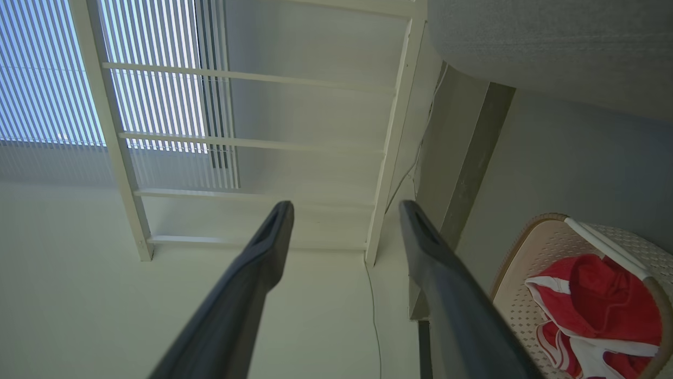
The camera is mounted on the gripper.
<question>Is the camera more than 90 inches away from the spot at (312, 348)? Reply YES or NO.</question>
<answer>NO</answer>
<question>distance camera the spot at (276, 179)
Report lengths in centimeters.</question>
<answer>113.0 centimeters</answer>
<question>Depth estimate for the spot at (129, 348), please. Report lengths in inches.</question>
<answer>35.4 inches</answer>
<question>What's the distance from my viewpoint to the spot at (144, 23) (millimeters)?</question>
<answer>724 millimeters</answer>
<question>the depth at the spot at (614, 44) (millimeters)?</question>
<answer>141 millimeters</answer>
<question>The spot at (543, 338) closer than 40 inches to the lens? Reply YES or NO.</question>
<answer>YES</answer>
